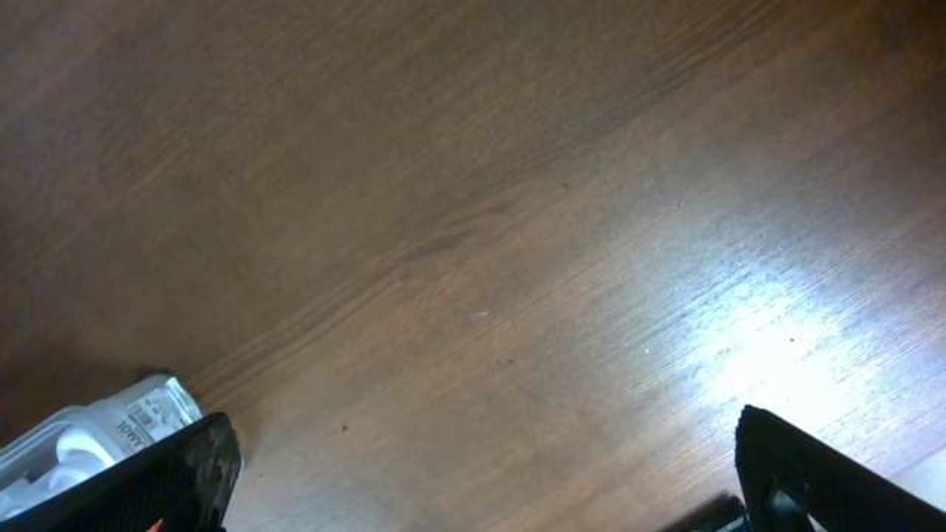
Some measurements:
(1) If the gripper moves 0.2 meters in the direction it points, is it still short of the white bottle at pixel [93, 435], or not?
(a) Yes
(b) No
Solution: b
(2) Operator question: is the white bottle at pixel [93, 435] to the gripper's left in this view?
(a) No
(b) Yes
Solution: b
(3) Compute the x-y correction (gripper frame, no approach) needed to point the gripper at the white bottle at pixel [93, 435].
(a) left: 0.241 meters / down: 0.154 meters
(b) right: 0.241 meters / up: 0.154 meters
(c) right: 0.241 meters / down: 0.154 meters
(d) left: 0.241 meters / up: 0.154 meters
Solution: a
